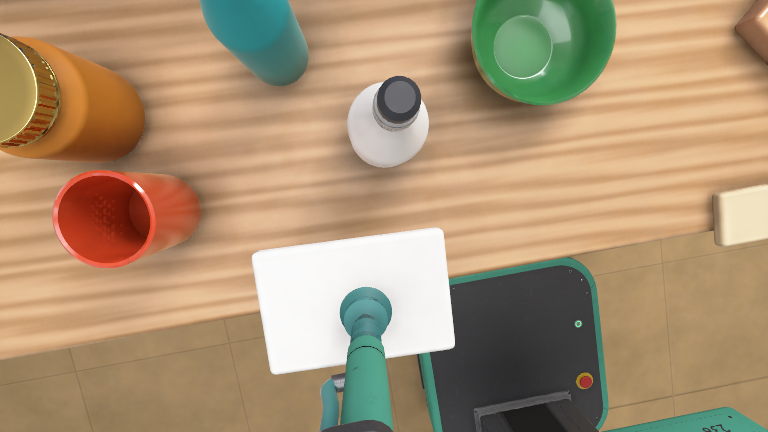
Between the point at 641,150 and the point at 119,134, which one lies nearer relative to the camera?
the point at 119,134

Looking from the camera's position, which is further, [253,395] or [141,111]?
[253,395]

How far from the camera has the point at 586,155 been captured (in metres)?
0.37

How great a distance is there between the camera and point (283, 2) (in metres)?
0.24

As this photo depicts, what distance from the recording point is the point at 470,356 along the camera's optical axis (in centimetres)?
93.7

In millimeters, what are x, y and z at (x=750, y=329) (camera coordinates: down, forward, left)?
(408, 1265, -1317)

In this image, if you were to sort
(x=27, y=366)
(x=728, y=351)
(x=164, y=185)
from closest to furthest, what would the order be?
(x=164, y=185) → (x=27, y=366) → (x=728, y=351)

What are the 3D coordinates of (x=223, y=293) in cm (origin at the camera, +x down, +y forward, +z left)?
(8.1, 36.7, 16.7)

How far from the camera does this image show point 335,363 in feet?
0.73

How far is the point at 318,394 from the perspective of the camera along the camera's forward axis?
47.22 inches

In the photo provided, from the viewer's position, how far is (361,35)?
0.35m

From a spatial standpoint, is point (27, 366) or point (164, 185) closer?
point (164, 185)

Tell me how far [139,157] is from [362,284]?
0.28m

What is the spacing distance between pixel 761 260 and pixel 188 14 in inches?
70.80

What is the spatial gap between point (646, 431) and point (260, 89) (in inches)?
24.02

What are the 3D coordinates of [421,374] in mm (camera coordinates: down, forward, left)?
(493, 1096, -117)

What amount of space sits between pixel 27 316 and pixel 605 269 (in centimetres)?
141.3

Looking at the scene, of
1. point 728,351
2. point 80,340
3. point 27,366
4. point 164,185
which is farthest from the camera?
point 728,351

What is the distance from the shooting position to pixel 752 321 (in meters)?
1.26

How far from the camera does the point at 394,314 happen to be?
221mm

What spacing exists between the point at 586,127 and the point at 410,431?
1.22 meters

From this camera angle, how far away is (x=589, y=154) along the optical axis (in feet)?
1.22

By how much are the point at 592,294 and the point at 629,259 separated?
40.1 cm
